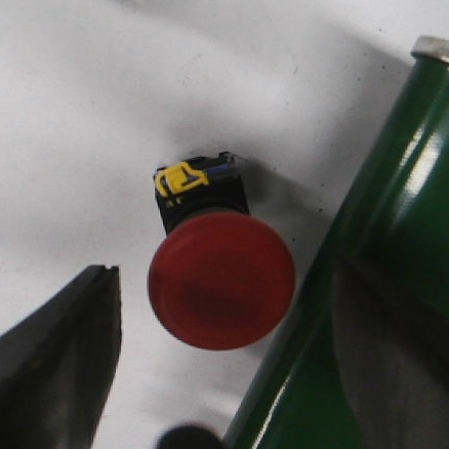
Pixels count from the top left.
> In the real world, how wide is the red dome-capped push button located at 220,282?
It's about 1.5 in across.
